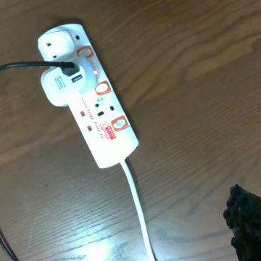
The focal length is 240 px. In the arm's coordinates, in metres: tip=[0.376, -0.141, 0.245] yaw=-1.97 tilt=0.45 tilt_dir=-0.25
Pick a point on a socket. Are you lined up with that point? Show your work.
Socket: pixel (102, 124)
Going straight down, the gripper lands at: (112, 157)
Gap right in the image ≈ -0.014 m
Gap up in the image ≈ 0.045 m
Image right, in the arm's axes = (cos(yaw), sin(yaw)) = (cos(-1.97), sin(-1.97)) = (-0.389, -0.921)
Image up, in the arm's axes = (-sin(yaw), cos(yaw)) = (0.921, -0.389)
Move = gap right · image right + gap up · image up = -0.014 · (-0.389, -0.921) + 0.045 · (0.921, -0.389) = (0.047, -0.005) m
Goal = tip + move = (0.376, -0.141) + (0.047, -0.005) = (0.423, -0.146) m
Distance to move = √(0.047² + (-0.005)²) = 0.047 m
Lined up (within 0.02 m)? 0.047 ≥ 0.02, so no
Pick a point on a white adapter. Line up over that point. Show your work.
White adapter: pixel (60, 85)
Going straight down, the gripper lands at: (112, 157)
Gap right in the image ≈ -0.064 m
Gap up in the image ≈ 0.091 m
Image right, in the arm's axes = (cos(yaw), sin(yaw)) = (cos(-1.97), sin(-1.97)) = (-0.389, -0.921)
Image up, in the arm's axes = (-sin(yaw), cos(yaw)) = (0.921, -0.389)
Move = gap right · image right + gap up · image up = -0.064 · (-0.389, -0.921) + 0.091 · (0.921, -0.389) = (0.109, 0.024) m
Goal = tip + move = (0.376, -0.141) + (0.109, 0.024) = (0.485, -0.117) m
Distance to move = √(0.109² + 0.024²) = 0.112 m
Lined up before the move (within 0.02 m)? 0.112 ≥ 0.02, so no
